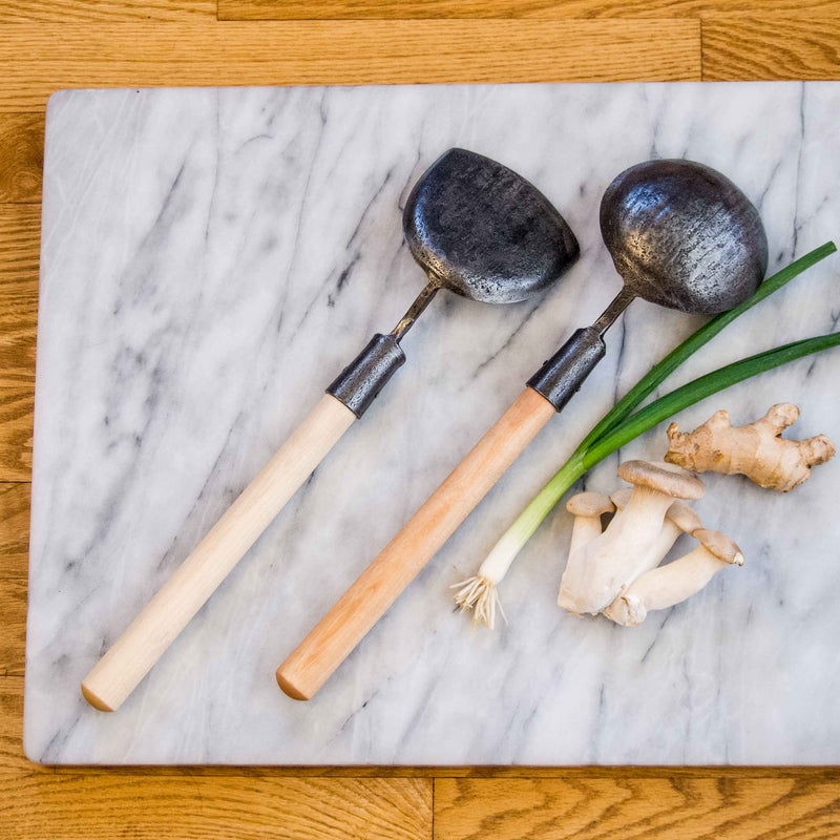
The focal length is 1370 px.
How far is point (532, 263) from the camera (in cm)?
81.6
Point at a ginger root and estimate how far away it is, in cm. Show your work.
Location: (751, 448)
Endpoints: (669, 444), (833, 453)
Span in pixels = √((833 - 669)² + (453 - 444)²) = 164 px
True span ≈ 9.6 cm
Distance = focal length · true span / span in pixels = 1370 · 9.6 / 164 = 80.2 cm
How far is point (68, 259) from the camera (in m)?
0.868
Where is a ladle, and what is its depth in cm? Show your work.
Location: (460, 258)
Endpoints: (90, 704), (527, 183)
Span in pixels = √((527 - 90)² + (704 - 183)²) = 680 px
True span ≈ 40.2 cm
Distance = focal length · true span / span in pixels = 1370 · 40.2 / 680 = 81.0 cm
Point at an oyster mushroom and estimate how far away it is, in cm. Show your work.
Location: (626, 537)
Endpoints: (571, 611), (676, 467)
Span in pixels = √((676 - 571)² + (611 - 467)²) = 178 px
True span ≈ 10.3 cm
Distance = focal length · true span / span in pixels = 1370 · 10.3 / 178 = 79.3 cm
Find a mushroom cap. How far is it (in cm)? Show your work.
Location: (663, 478)
Endpoints: (618, 467), (705, 489)
Span in pixels = √((705 - 618)² + (489 - 467)²) = 90 px
True span ≈ 5.0 cm
Distance = focal length · true span / span in pixels = 1370 · 5.0 / 90 = 76.1 cm
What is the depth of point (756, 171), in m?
0.858
